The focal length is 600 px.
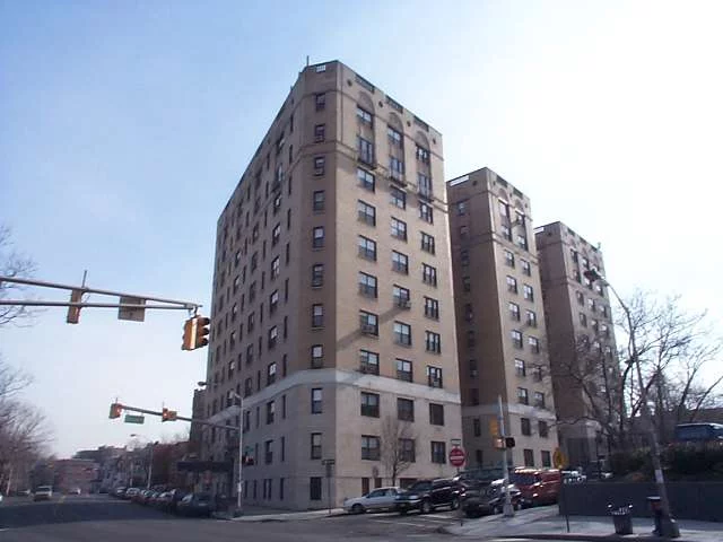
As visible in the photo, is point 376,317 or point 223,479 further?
point 223,479

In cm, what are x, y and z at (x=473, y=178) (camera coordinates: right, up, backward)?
(1375, 1126, -7356)

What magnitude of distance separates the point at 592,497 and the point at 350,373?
866 inches

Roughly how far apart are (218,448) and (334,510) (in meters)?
31.1

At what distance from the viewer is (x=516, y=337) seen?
67.4m

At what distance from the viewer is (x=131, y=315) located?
15930 millimetres

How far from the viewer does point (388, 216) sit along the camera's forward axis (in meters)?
53.7

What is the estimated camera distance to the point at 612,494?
2530 cm

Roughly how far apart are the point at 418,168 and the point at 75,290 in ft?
155

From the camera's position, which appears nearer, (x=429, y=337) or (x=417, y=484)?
(x=417, y=484)

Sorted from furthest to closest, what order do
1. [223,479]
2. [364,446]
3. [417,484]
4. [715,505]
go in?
[223,479], [364,446], [417,484], [715,505]

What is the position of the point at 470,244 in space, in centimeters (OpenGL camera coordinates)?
(1286, 313, -7094)

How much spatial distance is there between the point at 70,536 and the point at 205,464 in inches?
1154

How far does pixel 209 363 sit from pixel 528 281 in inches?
1641

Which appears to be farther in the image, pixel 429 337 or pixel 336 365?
pixel 429 337

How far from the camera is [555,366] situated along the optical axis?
5303 centimetres

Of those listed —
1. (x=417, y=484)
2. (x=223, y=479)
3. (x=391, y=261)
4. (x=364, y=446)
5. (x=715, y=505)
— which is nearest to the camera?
(x=715, y=505)

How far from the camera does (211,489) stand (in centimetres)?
6538

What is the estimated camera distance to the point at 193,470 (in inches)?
2060

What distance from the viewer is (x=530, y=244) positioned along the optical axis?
76.1m

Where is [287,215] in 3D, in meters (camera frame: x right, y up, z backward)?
(-6.57, 4.96, -53.38)

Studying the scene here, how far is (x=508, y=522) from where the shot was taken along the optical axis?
25438mm

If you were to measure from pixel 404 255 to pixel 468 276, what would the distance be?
734 inches
